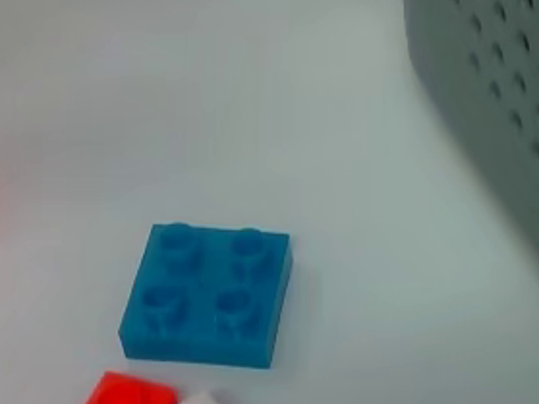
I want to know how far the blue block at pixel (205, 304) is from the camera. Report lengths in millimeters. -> It's 247 millimeters away.
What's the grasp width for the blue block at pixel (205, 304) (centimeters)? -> My estimate is 3.1 centimeters.
